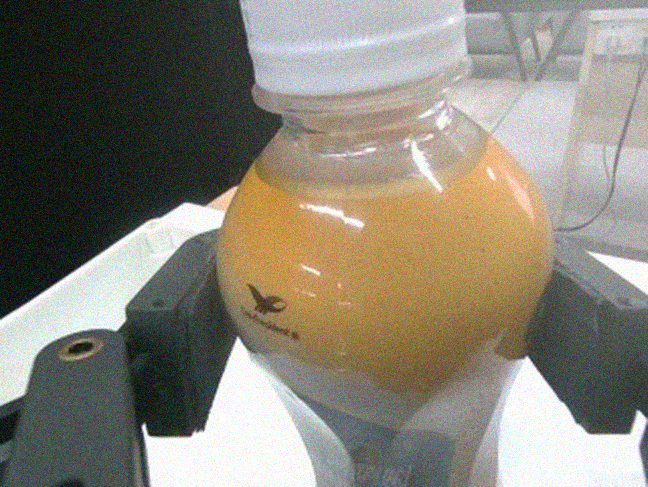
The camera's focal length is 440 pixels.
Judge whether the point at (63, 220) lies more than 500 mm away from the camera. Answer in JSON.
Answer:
{"answer": true}
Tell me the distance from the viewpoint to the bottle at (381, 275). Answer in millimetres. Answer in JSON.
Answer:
{"answer_mm": 61}
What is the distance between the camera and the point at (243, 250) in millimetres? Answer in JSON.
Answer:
{"answer_mm": 72}
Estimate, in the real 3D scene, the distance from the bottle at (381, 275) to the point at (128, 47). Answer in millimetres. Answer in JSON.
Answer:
{"answer_mm": 1353}
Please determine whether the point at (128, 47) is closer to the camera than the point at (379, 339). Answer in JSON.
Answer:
{"answer": false}
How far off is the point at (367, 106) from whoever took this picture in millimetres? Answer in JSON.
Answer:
{"answer_mm": 63}
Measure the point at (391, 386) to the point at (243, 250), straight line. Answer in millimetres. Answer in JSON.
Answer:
{"answer_mm": 32}
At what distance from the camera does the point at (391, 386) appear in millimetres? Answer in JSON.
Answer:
{"answer_mm": 68}
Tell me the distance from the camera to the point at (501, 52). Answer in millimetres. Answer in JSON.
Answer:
{"answer_mm": 2896}
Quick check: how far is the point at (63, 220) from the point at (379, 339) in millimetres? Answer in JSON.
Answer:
{"answer_mm": 1264}
